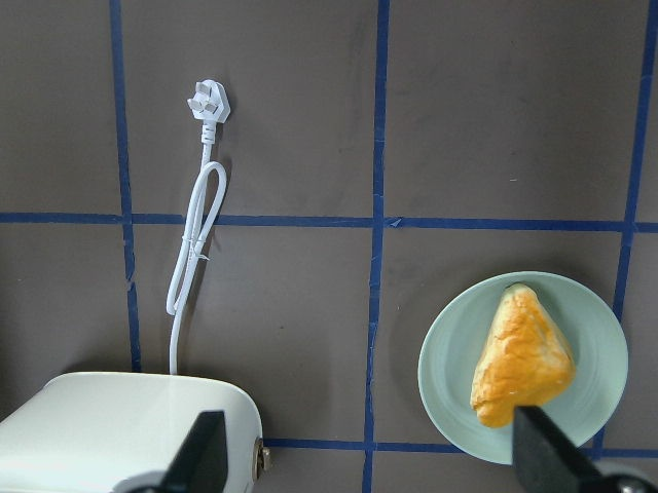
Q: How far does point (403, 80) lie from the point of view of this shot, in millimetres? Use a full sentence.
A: From the viewpoint of this photo, point (403, 80) is 432 millimetres away.
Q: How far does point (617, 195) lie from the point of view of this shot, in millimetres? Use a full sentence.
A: From the viewpoint of this photo, point (617, 195) is 443 millimetres away.
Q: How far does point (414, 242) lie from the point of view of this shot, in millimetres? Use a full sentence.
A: From the viewpoint of this photo, point (414, 242) is 460 millimetres away.
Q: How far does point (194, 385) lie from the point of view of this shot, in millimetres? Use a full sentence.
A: From the viewpoint of this photo, point (194, 385) is 464 millimetres away.
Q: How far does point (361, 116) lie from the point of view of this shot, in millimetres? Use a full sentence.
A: From the viewpoint of this photo, point (361, 116) is 440 millimetres away.
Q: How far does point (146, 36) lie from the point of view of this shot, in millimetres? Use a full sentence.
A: From the viewpoint of this photo, point (146, 36) is 434 millimetres away.
